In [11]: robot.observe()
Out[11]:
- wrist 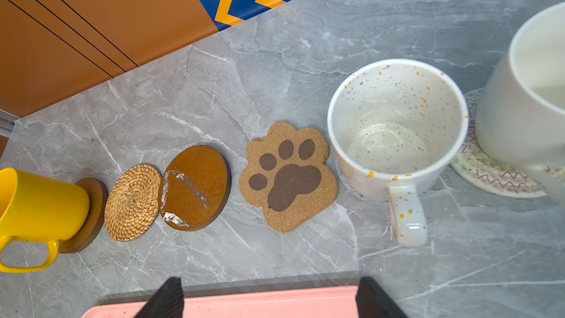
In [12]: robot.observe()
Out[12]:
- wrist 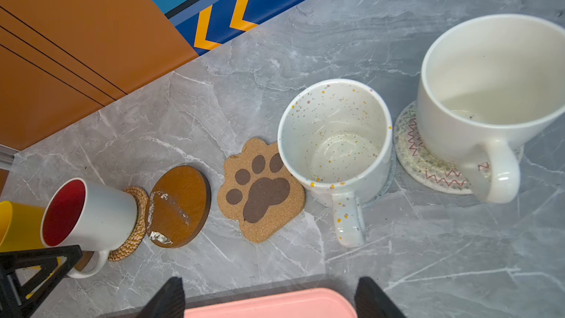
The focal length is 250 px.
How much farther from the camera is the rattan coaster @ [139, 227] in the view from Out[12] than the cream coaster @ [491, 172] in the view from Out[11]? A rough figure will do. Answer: 0.14 m
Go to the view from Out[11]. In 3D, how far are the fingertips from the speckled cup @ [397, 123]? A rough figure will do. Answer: 0.22 m
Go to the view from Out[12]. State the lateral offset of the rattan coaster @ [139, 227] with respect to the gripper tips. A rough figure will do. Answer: 0.20 m to the left
